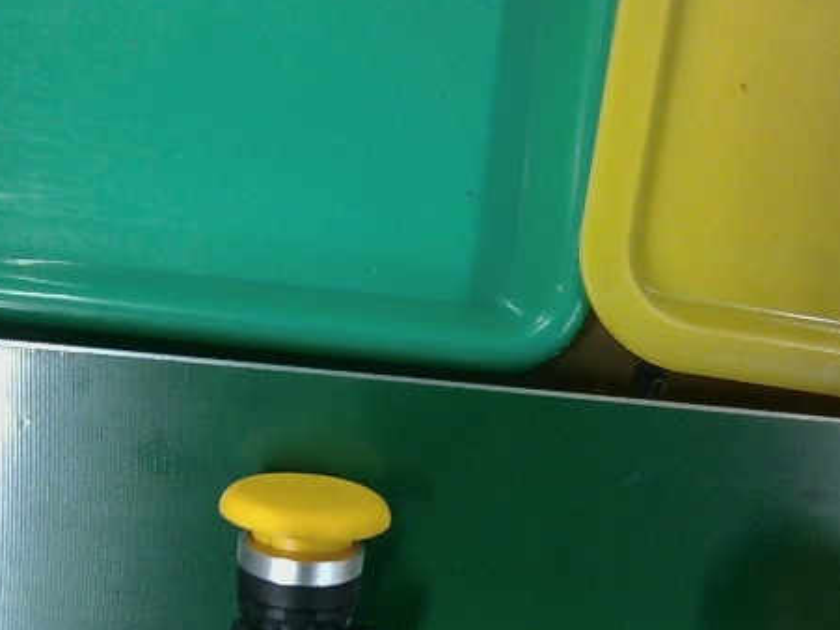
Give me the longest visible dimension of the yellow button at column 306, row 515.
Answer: The maximum extent of the yellow button at column 306, row 515 is roughly 4.1 cm.
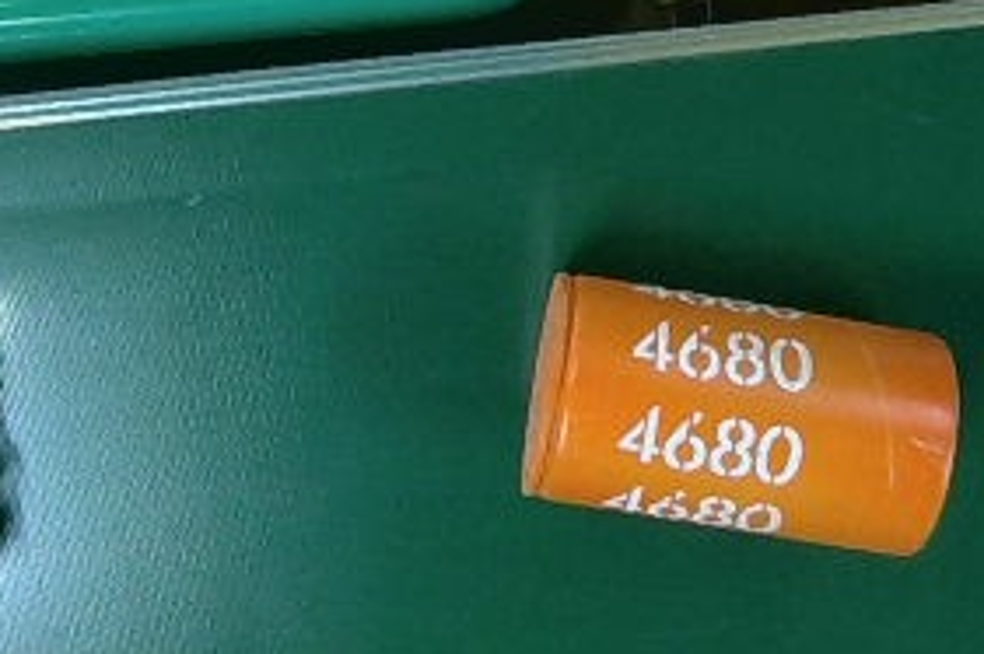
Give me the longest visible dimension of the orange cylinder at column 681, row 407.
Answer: The maximum extent of the orange cylinder at column 681, row 407 is roughly 8.4 cm.
